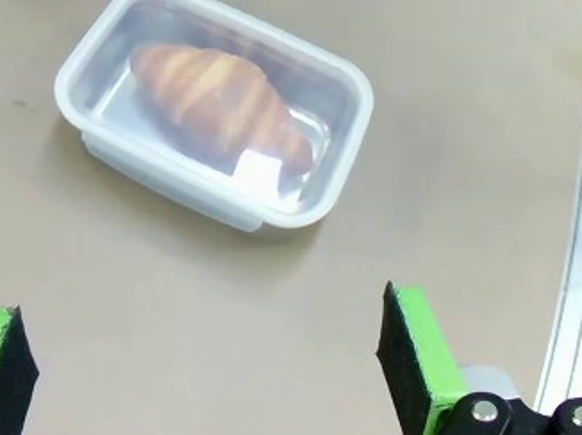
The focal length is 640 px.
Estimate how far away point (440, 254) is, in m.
0.450
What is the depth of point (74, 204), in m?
0.432
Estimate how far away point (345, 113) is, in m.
0.468
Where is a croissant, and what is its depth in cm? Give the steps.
Location: (220, 104)
Edge pixels: (182, 141), (265, 76)
Size in pixels = sqrt((265 - 182)^2 + (141 - 76)^2) = 105 px
True size ≈ 7.9 cm
Distance = focal length * true size / size in pixels = 640 * 7.9 / 105 = 48.2 cm
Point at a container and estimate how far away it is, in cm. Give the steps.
Location: (152, 113)
Edge pixels: (78, 45), (349, 172)
Size in pixels = sqrt((349 - 78)^2 + (172 - 45)^2) = 299 px
True size ≈ 20.6 cm
Distance = focal length * true size / size in pixels = 640 * 20.6 / 299 = 44.1 cm
